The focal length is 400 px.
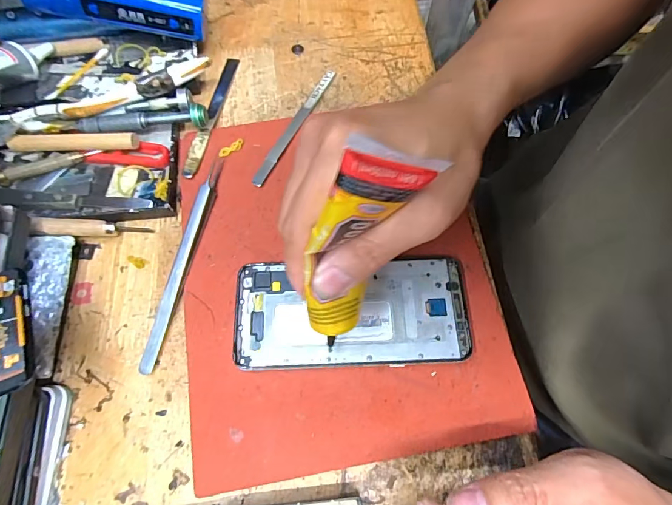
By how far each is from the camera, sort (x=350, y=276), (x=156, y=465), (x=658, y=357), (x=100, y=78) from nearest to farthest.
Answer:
1. (x=350, y=276)
2. (x=156, y=465)
3. (x=658, y=357)
4. (x=100, y=78)

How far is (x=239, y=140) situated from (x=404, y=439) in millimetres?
241

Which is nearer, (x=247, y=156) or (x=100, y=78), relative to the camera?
(x=247, y=156)

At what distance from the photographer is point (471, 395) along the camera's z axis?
24.7cm

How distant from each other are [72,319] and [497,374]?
0.277 metres

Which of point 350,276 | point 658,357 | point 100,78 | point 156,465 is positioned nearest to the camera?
point 350,276

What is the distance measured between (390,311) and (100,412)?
190 mm

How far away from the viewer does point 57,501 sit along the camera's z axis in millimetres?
227

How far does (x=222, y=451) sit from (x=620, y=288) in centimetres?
26.8

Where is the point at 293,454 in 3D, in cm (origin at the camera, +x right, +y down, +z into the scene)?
(-2.5, 11.8, 23.6)

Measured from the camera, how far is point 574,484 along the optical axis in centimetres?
17.2

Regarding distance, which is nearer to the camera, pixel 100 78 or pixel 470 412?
pixel 470 412

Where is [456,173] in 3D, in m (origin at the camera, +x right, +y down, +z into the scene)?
(0.056, -0.037, 0.187)

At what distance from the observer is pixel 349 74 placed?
1.146 ft

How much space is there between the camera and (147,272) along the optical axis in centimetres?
28.2

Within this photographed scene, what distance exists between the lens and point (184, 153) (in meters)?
0.310

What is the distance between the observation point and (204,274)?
0.276m

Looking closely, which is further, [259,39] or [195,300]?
[259,39]

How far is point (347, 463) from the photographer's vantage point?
0.774 ft

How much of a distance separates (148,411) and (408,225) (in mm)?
195

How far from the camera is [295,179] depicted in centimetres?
19.9

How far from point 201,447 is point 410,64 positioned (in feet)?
1.099

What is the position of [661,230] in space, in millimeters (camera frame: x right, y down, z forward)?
(187, -13, 232)
